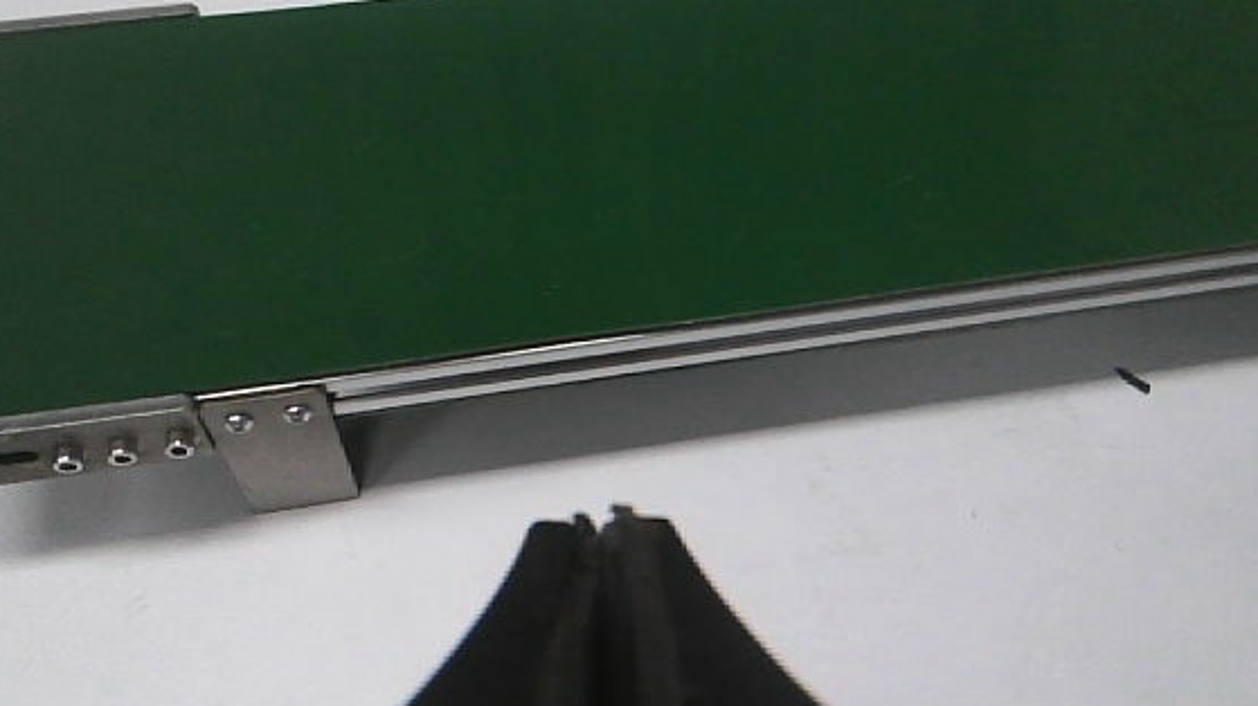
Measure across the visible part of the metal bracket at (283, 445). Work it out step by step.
True span ≈ 3.3 cm
Edge pixels: (222, 456), (337, 436)
Span in the image = √((337 − 222)² + (456 − 436)²) = 117 px
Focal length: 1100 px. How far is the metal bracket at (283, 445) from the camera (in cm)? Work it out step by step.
Distance from the camera = focal length × true span / span in the image = 1100 × 3.3 / 117 = 31.0 cm
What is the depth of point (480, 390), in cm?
32.0
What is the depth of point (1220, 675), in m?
0.34
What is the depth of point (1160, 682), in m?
0.34
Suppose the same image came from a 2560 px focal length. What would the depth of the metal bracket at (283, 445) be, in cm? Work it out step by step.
Distance from the camera = focal length × true span / span in the image = 2560 × 3.3 / 117 = 72.2 cm
